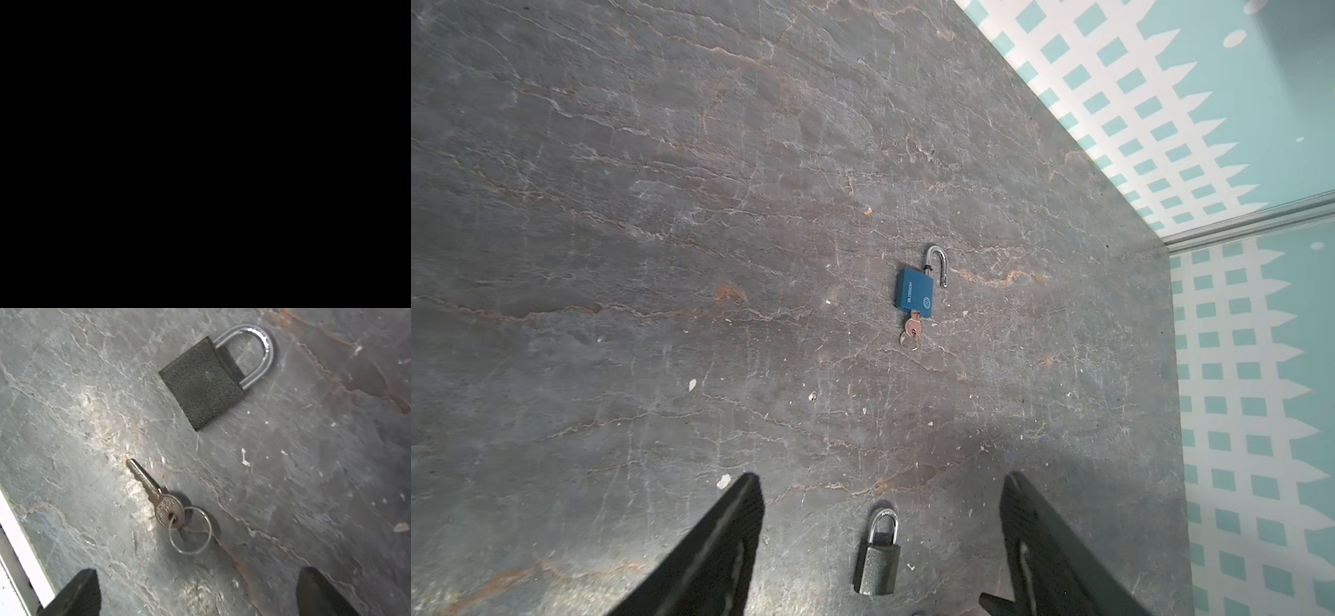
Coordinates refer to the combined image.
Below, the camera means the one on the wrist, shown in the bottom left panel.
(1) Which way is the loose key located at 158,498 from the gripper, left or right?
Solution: Left.
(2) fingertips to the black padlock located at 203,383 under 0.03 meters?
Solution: No.
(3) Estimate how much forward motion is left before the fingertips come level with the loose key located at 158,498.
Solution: 5.0 centimeters.
